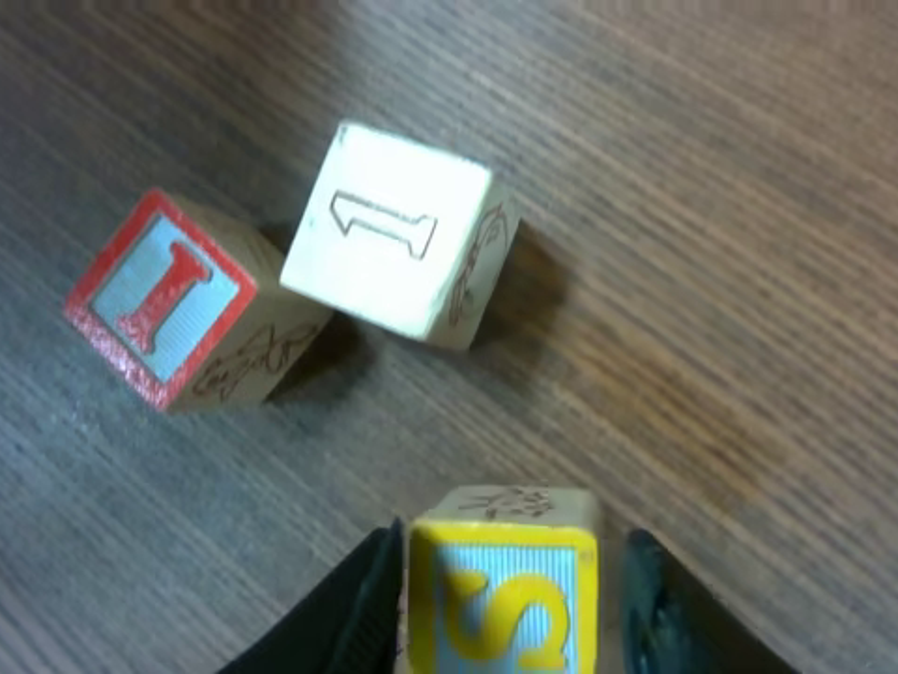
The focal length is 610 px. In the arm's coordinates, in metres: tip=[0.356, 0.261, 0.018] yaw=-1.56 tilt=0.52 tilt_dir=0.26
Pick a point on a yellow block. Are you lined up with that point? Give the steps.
Yellow block: at (504, 570)
Going straight down, the gripper lands at: (510, 558)
Error right in the picture ≈ 0.001 m
Error up in the picture ≈ 0.002 m
Picture right, in the arm's axes = (cos(yaw), sin(yaw)) = (cos(-1.56), sin(-1.56)) = (0.011, -1.000)
Picture up, in the arm's axes = (-sin(yaw), cos(yaw)) = (1.000, 0.011)
Move = error right · picture right + error up · picture up = 0.001 · (0.011, -1.000) + 0.002 · (1.000, 0.011) = (0.002, -0.001) m
Target = tip + move = (0.356, 0.261) + (0.002, -0.001) = (0.358, 0.260) m
Distance to move = √(0.002² + (-0.001)²) = 0.002 m
Lined up (within 0.02 m)? 0.002 < 0.02, so yes
